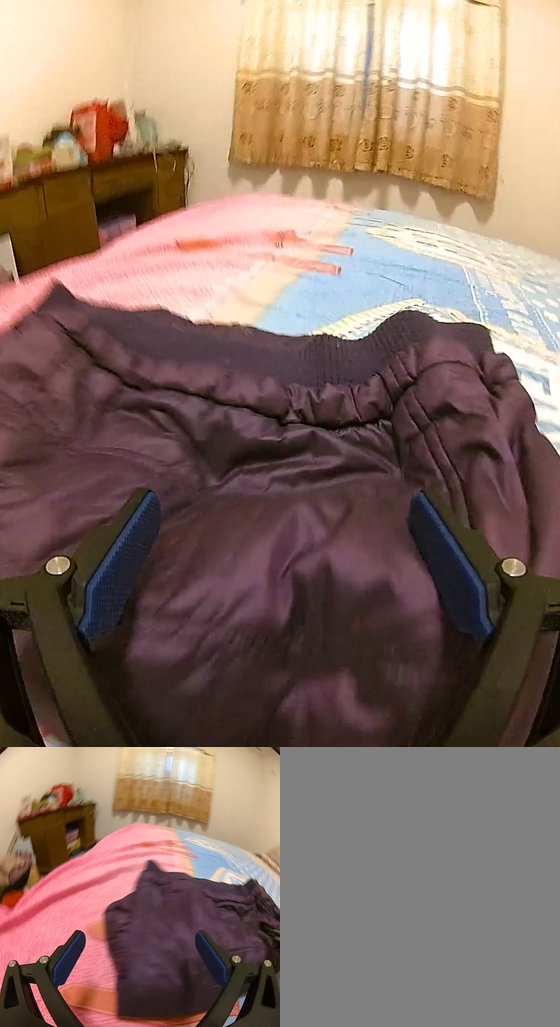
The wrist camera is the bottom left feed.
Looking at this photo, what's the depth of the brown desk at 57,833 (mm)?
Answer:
about 993 mm
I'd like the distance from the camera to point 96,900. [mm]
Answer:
about 225 mm
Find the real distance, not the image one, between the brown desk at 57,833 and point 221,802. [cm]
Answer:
about 207.4 cm
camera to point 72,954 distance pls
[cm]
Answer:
about 7.7 cm
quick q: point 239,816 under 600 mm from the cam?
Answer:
no
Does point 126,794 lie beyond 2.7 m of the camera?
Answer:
no
